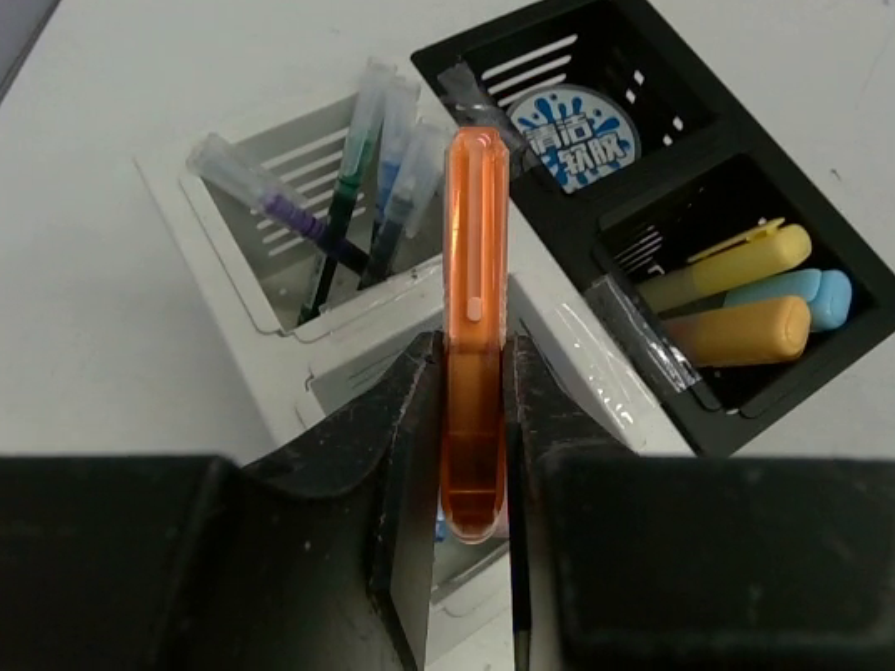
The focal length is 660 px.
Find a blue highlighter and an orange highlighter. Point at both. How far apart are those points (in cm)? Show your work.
Blue highlighter: at (825, 291), depth ≈ 23.3 cm
Orange highlighter: at (476, 166), depth ≈ 13.9 cm
Difference across the image ≈ 12.4 cm
Depth difference = 23.3 - 13.9 = 9.4 cm
Total distance = sqrt(difference across the image^2 + depth difference^2) = sqrt(12.4^2 + 9.4^2) = 15.6 cm
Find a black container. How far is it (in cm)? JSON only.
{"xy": [710, 174], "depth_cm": 25.3}
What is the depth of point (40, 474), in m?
0.034
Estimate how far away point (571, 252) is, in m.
0.229
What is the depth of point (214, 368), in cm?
32.7
